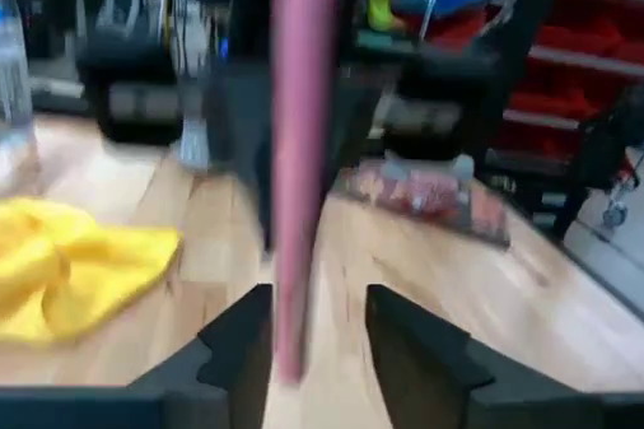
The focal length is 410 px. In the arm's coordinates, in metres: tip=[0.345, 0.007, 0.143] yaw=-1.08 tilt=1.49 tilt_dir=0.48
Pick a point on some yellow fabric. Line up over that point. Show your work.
Yellow fabric: pixel (8, 270)
Going straight down, the gripper lands: below the picture
Offset right in the picture ~ -0.161 m
Offset up in the picture ~ 0.115 m
Picture right, in the arm's axes = (cos(yaw), sin(yaw)) = (cos(-1.08), sin(-1.08)) = (0.471, -0.882)
Picture up, in the arm's axes = (-sin(yaw), cos(yaw)) = (0.882, 0.471)
Move = offset right * picture right + offset up * picture up = -0.161 * (0.471, -0.882) + 0.115 * (0.882, 0.471) = (0.026, 0.196) m
Goal = tip + move = (0.345, 0.007) + (0.026, 0.196) = (0.371, 0.203) m
Distance to move = sqrt(0.026**2 + 0.196**2) = 0.198 m
Already lined up (within 0.02 m)? 0.198 >= 0.02, so no
